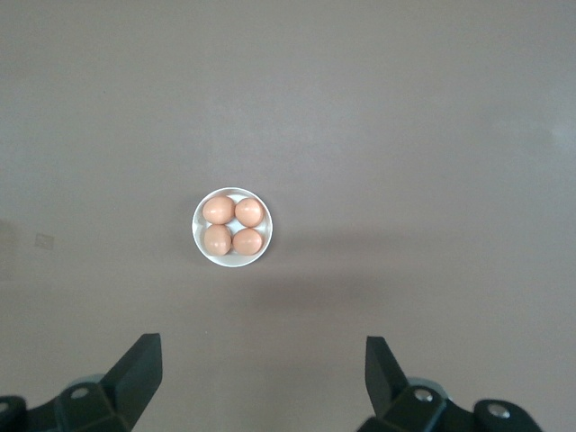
Pixel x=293, y=194 lies at roughly 555 millimetres from the camera.
The camera is separated from pixel x=276, y=164 by 550 millimetres.
By my estimate, pixel x=270, y=159 is 549 millimetres from the camera.
In camera coordinates, pixel x=94, y=260 has a depth of 568 millimetres.
The camera is separated from pixel x=440, y=191 by 553 millimetres.
Pixel x=276, y=164 and pixel x=94, y=260 are 338 millimetres apart.
